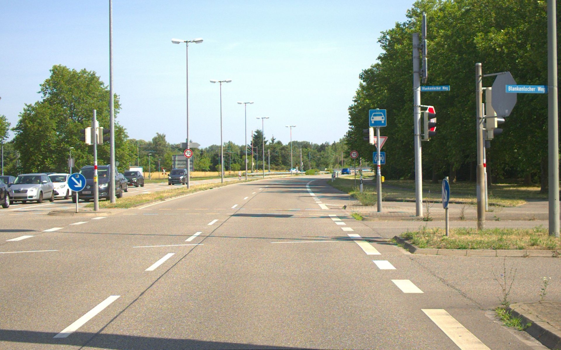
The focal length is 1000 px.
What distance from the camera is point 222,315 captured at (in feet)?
34.4

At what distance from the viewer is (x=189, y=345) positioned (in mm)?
8758

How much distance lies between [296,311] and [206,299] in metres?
1.37

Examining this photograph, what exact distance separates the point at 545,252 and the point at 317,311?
7499 millimetres

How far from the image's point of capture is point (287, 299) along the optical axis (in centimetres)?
1186

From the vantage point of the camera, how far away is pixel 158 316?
10420 millimetres

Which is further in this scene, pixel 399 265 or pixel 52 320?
pixel 399 265

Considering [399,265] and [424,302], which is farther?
[399,265]

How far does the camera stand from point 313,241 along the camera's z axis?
68.4 ft

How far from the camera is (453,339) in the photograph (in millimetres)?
9153

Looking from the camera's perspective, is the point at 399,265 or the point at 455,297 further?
the point at 399,265

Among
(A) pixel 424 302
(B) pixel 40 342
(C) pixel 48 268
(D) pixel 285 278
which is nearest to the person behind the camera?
(B) pixel 40 342

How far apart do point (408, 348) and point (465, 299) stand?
3.41 metres

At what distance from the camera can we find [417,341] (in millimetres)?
9090

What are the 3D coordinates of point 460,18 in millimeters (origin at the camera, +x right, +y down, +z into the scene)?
(13738, -11526, 75616)

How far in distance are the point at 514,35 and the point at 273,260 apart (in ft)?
150

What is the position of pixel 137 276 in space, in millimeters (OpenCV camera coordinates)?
(-2000, 1486, 14185)

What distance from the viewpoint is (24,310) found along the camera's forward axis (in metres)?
10.8

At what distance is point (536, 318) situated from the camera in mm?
9885

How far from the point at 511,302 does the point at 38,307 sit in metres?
5.43

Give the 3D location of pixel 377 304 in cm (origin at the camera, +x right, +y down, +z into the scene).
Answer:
(114, 153, 1151)

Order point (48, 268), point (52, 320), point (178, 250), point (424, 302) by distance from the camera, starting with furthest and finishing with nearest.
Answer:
1. point (178, 250)
2. point (48, 268)
3. point (424, 302)
4. point (52, 320)

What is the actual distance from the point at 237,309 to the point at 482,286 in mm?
3900
